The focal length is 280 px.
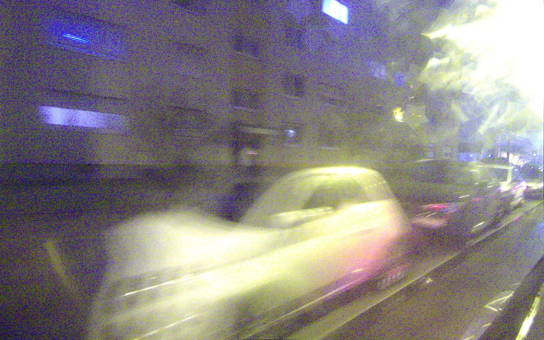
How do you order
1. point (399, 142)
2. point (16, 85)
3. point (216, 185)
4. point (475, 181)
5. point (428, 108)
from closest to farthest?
point (216, 185) → point (475, 181) → point (16, 85) → point (399, 142) → point (428, 108)

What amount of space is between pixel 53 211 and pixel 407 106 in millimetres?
25373

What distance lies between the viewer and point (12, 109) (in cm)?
924

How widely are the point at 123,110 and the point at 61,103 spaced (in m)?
1.99

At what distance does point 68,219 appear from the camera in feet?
18.2

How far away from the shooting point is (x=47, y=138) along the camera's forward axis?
9814mm

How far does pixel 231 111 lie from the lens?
46.1 ft

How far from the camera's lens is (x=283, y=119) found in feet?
52.8

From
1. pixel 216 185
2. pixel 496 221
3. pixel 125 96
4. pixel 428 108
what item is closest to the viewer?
pixel 216 185

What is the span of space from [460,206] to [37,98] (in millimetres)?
12535

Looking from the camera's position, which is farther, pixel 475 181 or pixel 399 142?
pixel 399 142

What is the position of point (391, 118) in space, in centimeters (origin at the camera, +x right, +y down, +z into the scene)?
(988, -378, 2267)

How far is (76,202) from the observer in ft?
21.5

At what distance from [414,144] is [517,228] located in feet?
63.9

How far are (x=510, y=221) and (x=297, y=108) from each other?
439 inches

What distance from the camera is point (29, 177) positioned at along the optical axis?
9.59 m

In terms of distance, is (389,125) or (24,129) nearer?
(24,129)

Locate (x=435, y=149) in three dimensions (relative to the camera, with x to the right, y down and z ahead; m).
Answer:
(16.74, -1.68, 28.14)

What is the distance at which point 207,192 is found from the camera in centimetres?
322

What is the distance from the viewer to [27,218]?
545 centimetres

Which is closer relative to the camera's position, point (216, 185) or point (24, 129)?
point (216, 185)

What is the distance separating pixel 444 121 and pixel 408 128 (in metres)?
7.39

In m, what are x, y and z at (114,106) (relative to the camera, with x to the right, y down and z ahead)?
(-6.08, -2.30, 11.12)
